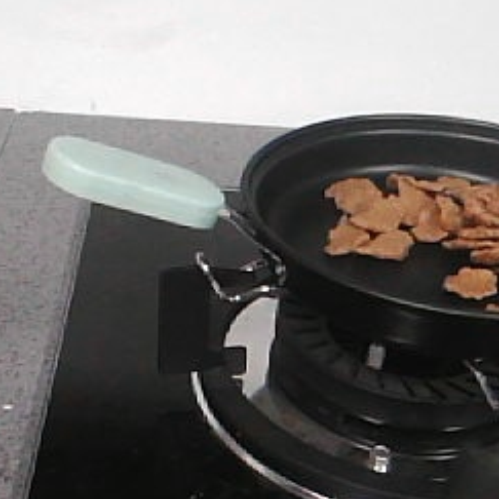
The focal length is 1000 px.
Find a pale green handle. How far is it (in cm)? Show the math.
Position in the image: (101, 173)
Opposite edges: (44, 157), (223, 208)
Span in the image = √((223 - 44)² + (208 - 157)²) = 186 px
Real span ≈ 6.4 cm
Distance = focal length × real span / span in the image = 1000 × 6.4 / 186 = 34.4 cm
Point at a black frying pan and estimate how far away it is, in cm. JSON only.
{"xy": [378, 300], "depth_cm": 33.1}
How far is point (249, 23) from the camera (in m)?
0.618
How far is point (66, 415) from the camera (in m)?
0.406
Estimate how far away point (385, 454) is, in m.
0.376
